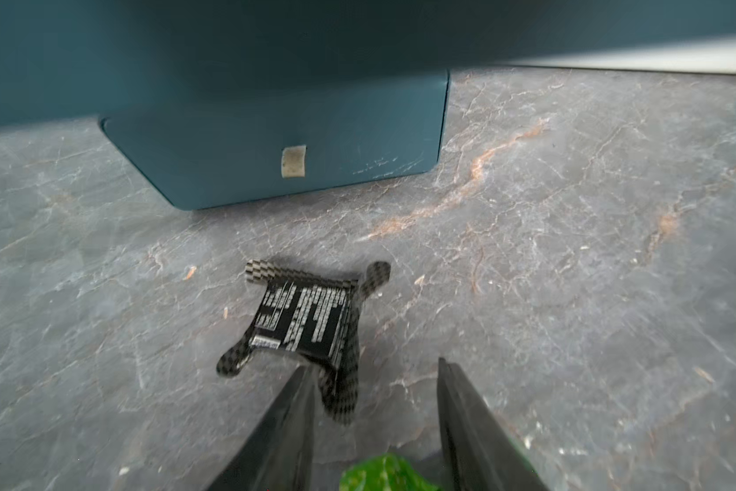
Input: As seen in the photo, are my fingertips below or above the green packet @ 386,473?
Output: Above.
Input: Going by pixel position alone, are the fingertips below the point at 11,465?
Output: No.
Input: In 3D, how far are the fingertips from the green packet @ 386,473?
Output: 4.0 cm.
